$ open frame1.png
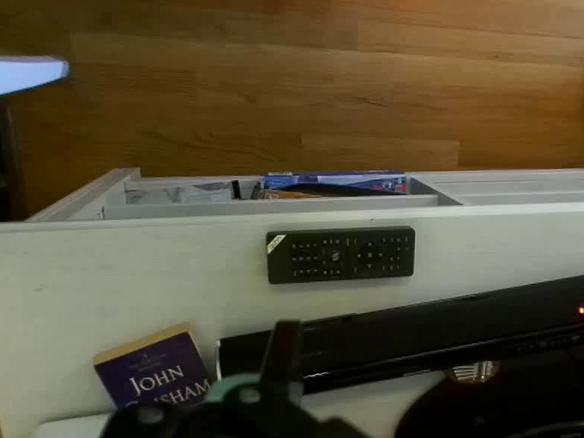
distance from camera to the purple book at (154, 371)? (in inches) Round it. 23
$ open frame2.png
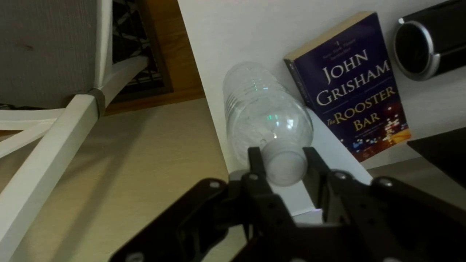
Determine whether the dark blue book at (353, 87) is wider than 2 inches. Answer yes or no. Yes.
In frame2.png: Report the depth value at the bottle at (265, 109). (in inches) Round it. 7
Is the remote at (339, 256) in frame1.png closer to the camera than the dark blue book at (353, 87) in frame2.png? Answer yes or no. No.
